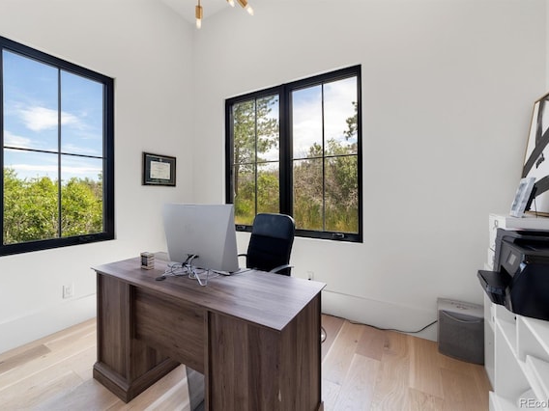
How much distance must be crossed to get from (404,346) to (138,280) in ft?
6.88

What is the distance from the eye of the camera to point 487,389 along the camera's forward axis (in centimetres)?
161

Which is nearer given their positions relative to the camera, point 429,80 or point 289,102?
point 429,80

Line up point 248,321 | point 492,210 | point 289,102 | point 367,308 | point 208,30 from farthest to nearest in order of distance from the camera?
point 208,30 → point 289,102 → point 367,308 → point 492,210 → point 248,321

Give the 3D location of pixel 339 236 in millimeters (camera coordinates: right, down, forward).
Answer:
(673, 325, 2615)

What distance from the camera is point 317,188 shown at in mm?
2785

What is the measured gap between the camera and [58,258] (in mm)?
2321

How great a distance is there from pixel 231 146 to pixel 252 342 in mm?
2751

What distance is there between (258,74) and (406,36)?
1.59m

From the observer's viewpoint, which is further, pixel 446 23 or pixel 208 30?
pixel 208 30

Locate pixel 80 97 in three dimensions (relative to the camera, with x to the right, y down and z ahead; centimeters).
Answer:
(-197, -109, 254)

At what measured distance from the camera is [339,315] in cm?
258

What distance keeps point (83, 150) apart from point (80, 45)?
1.01m

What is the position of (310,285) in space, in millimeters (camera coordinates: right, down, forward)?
(204, 450, 1426)

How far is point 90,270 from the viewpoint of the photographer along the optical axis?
2539mm

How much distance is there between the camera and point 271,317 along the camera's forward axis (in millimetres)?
1044

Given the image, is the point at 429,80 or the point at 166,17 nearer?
the point at 429,80

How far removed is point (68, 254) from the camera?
7.83 feet

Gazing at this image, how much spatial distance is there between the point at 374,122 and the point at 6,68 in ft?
10.5

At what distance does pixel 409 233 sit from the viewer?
88.7 inches

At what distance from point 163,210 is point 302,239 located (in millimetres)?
1568

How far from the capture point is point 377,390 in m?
1.63

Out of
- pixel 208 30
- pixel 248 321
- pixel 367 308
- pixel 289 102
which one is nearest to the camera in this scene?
pixel 248 321
